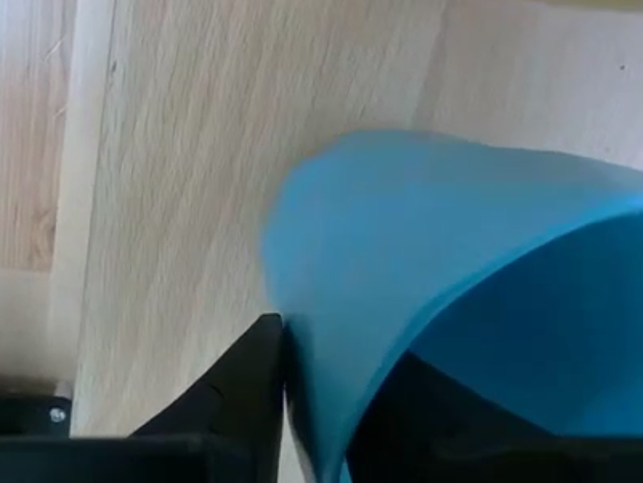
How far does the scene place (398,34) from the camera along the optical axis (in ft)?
0.504

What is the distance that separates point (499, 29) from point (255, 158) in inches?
3.23

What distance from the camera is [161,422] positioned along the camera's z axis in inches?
2.36

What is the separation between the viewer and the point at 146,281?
158 millimetres

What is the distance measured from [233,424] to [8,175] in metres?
0.268

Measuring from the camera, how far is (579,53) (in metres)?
0.172

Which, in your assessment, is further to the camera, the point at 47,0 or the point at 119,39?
the point at 47,0

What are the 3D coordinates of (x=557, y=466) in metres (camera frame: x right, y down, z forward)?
(0.017, 0.016, 0.039)

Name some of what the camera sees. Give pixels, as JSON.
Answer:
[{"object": "light blue mug", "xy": [507, 271]}]

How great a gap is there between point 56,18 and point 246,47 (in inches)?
6.49

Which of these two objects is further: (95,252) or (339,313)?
(95,252)

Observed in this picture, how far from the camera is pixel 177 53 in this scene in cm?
13.8

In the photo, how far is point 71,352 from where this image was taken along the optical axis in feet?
1.025

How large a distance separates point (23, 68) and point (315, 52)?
0.611 ft

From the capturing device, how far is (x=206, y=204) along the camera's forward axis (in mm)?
155

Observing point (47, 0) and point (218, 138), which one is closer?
point (218, 138)

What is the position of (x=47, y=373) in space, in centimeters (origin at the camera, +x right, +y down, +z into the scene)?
(-17.6, 8.5, 31.3)

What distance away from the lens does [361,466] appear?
84 mm
